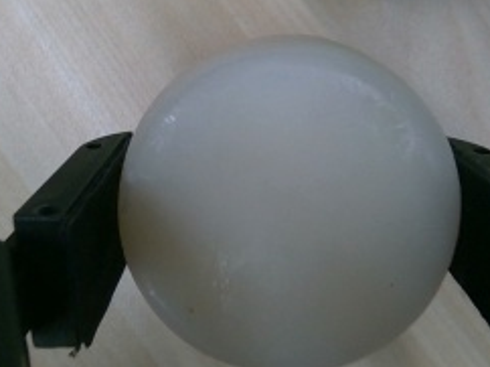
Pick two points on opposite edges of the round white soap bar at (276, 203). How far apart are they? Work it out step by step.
Physical size ≈ 5.9 cm
Opposite edges: (120, 203), (458, 203)
Apparent size = 458 - 120 = 338 px
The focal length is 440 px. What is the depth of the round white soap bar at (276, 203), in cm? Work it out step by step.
Distance from the camera = focal length · physical size / apparent size = 440 · 5.9 / 338 = 7.7 cm
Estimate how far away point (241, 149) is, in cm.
7.4
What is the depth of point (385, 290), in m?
0.076
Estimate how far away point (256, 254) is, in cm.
7.6
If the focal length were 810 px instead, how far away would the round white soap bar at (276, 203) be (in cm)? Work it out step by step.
Distance from the camera = focal length · physical size / apparent size = 810 · 5.9 / 338 = 14.1 cm
